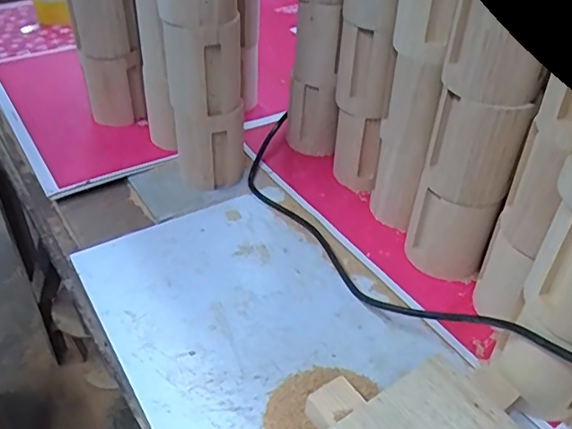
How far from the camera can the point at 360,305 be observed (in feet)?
1.701

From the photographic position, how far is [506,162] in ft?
1.518

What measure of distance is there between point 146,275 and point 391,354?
0.822ft

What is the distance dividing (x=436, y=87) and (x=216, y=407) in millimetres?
336

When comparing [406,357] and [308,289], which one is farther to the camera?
[308,289]

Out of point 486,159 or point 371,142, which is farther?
point 371,142

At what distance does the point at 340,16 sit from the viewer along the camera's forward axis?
1.983 feet

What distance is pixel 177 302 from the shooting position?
518 mm

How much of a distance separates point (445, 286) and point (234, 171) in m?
0.282

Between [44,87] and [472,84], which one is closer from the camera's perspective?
[472,84]

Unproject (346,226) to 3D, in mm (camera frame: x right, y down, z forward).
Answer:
(68, 14, 613)

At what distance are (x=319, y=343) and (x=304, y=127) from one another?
1.068 feet

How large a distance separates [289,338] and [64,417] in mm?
886

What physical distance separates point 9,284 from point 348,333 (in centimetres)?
124.5

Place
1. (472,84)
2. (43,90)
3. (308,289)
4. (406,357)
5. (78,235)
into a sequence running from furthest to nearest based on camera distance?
(43,90), (78,235), (308,289), (406,357), (472,84)

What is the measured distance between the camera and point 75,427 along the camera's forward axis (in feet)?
3.736

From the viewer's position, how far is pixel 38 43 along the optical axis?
1036mm

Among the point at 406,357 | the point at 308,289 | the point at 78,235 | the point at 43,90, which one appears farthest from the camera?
the point at 43,90

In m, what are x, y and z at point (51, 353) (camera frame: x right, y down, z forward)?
(-0.545, 0.323, 1.252)

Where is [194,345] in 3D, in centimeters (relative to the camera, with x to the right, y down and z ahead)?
(-8.1, 11.6, 47.6)

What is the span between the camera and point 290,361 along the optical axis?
0.468 meters

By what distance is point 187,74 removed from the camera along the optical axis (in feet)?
1.969

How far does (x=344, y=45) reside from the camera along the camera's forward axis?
0.598 metres
